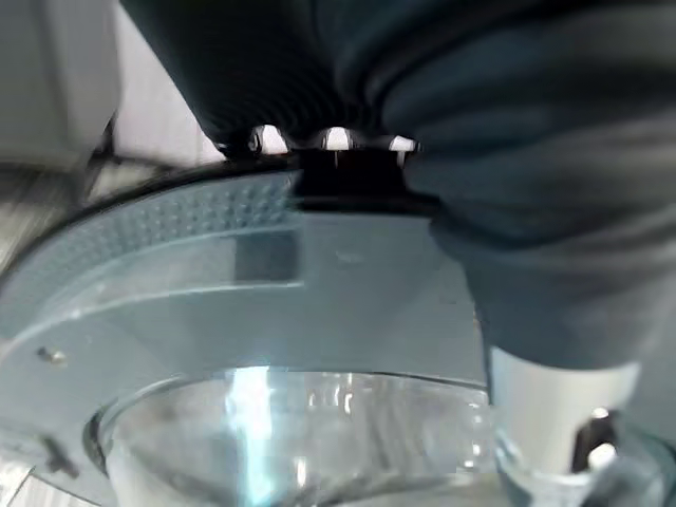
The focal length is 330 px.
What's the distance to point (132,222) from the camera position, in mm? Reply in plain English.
In camera coordinates, point (132,222) has a depth of 95 millimeters.
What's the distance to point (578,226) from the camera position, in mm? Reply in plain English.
In camera coordinates, point (578,226) has a depth of 51 millimeters.
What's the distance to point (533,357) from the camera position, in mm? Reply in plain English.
In camera coordinates, point (533,357) has a depth of 68 millimeters.
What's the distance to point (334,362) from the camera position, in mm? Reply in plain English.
In camera coordinates, point (334,362) has a depth of 120 millimeters.
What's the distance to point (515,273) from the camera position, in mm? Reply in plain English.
In camera coordinates, point (515,273) has a depth of 59 millimeters.
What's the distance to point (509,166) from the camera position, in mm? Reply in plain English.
In camera coordinates, point (509,166) has a depth of 48 millimeters.
